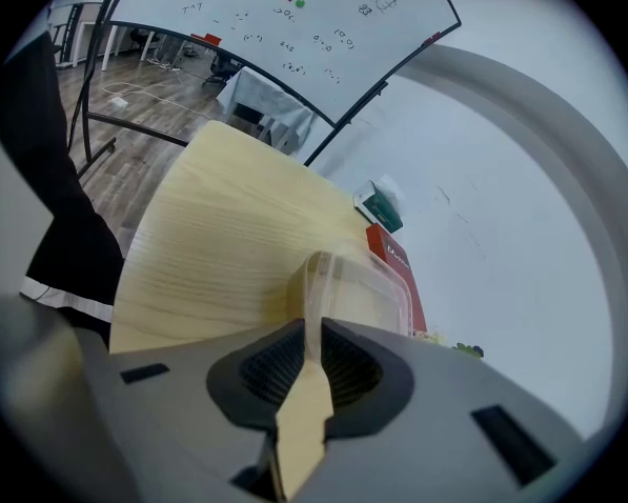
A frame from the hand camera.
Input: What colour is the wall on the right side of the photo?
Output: The wall is white.
Input: How distant is the spot at pixel (288, 103) from the pale wooden counter seen at (213, 239)? [cm]
Output: about 126.0 centimeters
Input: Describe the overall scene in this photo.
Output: A wide-angle view looks past a gripper toward a table with a clear container and a couple of boxes on it. Behind it are a board with handwriting, a floor with wood-look planks and some furniture. Someone in dark clothing is partly visible at the left.
Input: How much further away from here is the pale wooden counter seen at (213, 239) than the spot at pixel (269, 371)? [cm]
Output: about 6.9 centimeters
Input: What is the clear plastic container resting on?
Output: A light wooden tabletop
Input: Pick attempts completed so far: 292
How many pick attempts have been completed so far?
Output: So far, 292 pick attempts have been completed.
